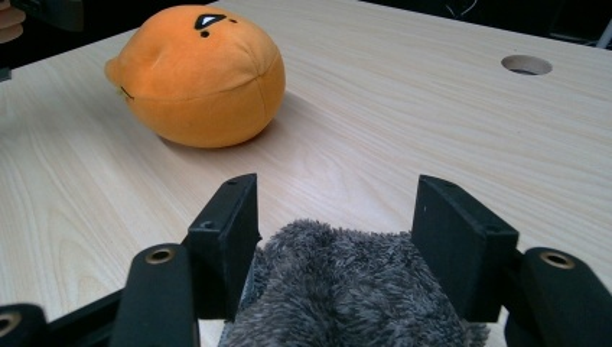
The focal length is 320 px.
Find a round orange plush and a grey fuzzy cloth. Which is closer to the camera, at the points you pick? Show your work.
Round orange plush: pixel (197, 68), depth ≈ 21.8 cm
Grey fuzzy cloth: pixel (345, 291), depth ≈ 14.4 cm
Compare the depths: 14.4 < 21.8
Closer: grey fuzzy cloth
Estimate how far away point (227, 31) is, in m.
0.223
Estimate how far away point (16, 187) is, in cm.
27.3
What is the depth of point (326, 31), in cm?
46.7
